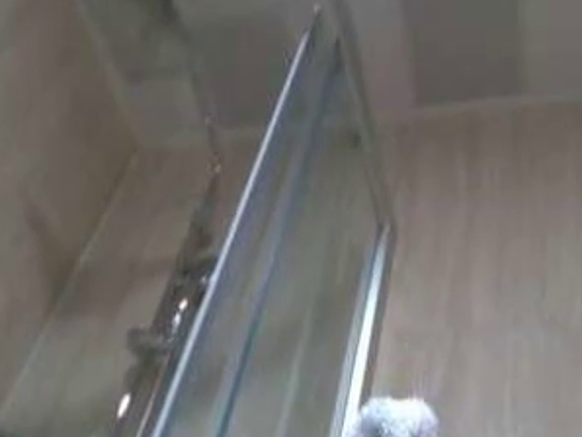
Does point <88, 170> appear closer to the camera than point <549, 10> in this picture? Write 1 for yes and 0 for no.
0
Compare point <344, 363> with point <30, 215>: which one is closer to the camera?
point <344, 363>
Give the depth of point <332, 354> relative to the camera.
approximately 4 feet
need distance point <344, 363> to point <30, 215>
approximately 3 feet
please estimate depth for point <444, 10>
approximately 5 feet
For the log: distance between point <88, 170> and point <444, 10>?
approximately 3 feet
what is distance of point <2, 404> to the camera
approximately 5 feet
